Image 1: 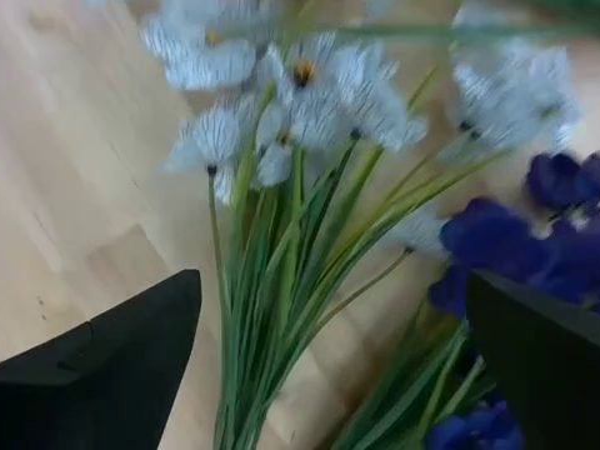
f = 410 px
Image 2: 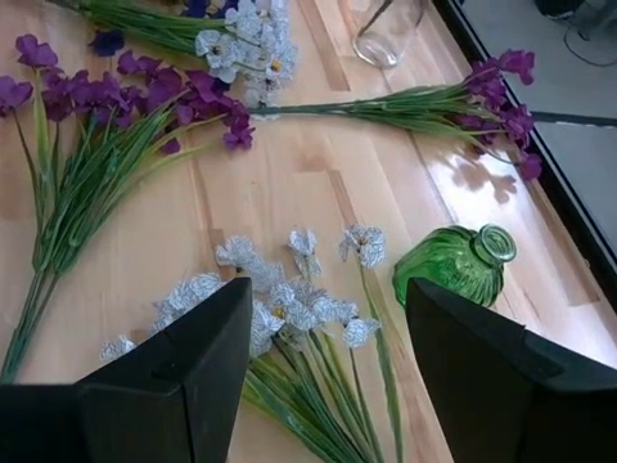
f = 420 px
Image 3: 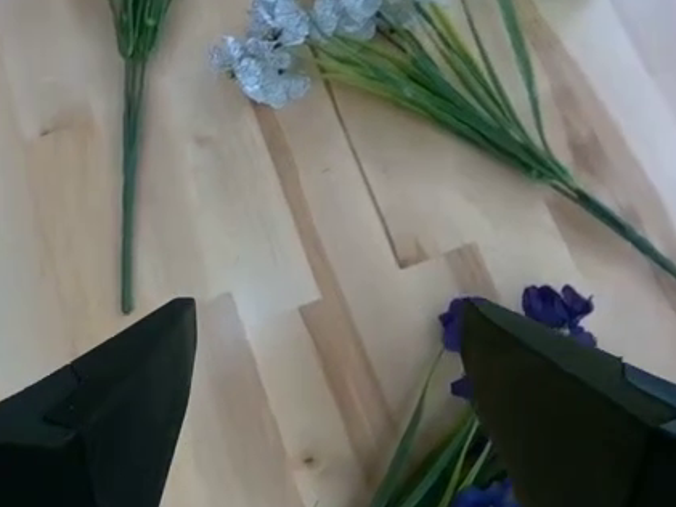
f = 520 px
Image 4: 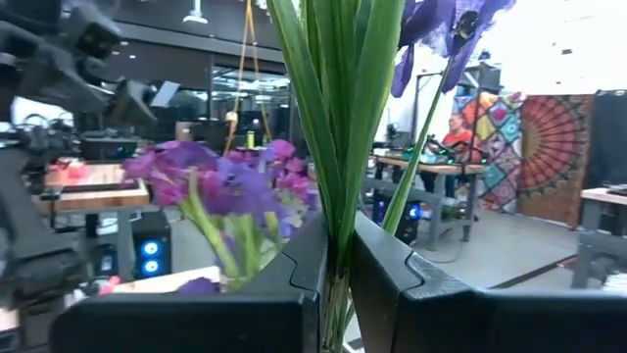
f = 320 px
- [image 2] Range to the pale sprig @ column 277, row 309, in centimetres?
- about 23.2 centimeters
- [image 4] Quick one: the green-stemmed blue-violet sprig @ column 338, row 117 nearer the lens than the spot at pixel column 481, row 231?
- yep
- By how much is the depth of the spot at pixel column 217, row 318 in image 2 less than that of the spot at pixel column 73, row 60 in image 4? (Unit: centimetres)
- 28.4 centimeters
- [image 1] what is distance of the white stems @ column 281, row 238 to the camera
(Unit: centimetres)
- about 14.7 centimeters
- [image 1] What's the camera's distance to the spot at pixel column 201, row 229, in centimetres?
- about 16.6 centimeters
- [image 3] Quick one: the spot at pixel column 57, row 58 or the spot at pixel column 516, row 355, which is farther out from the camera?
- the spot at pixel column 57, row 58
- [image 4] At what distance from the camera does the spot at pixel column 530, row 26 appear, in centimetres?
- about 438.2 centimeters
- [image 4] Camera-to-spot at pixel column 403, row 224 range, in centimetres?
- about 322.5 centimeters
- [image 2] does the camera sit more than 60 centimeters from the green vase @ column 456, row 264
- nope
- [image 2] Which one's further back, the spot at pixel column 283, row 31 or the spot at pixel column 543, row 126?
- the spot at pixel column 543, row 126
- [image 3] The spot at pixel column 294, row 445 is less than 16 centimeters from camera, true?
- nope
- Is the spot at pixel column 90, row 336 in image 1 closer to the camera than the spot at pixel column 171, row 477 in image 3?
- yep
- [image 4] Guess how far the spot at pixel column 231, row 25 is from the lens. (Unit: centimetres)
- about 424.0 centimeters
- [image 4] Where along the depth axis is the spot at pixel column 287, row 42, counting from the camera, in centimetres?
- about 8.5 centimeters
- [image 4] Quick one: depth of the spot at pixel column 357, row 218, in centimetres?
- about 9.6 centimeters
